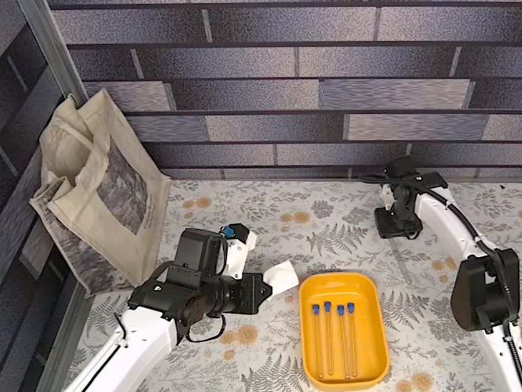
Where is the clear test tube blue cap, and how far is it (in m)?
(315, 308), 0.988 m
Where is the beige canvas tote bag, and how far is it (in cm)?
(102, 200), 92.3 cm
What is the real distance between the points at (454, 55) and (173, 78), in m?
0.638
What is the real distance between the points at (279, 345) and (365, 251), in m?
0.311
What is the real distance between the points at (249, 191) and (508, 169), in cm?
72.1
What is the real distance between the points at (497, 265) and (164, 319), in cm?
52.5
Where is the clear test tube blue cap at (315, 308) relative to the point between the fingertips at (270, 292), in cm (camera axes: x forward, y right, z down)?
16.5, 8.5, 5.9
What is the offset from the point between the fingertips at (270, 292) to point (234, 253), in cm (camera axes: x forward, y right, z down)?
-7.3, -5.3, -7.6
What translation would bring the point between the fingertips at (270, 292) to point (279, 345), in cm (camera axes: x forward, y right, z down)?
11.3, 0.8, 12.7
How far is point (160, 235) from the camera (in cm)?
112.0
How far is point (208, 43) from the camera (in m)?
0.972
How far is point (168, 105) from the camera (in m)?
1.091
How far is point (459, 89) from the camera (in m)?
1.066
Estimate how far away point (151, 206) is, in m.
1.092
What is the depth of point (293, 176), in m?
1.271
